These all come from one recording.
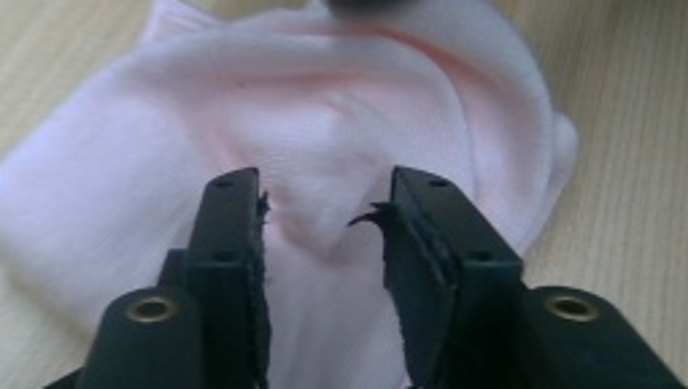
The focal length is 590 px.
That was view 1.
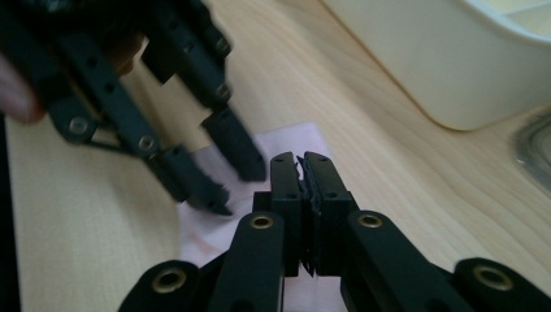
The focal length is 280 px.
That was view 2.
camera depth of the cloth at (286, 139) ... 188 mm
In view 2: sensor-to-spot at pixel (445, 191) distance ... 172 mm
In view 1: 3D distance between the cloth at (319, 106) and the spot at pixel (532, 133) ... 47 mm
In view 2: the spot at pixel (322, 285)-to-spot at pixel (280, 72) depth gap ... 85 mm
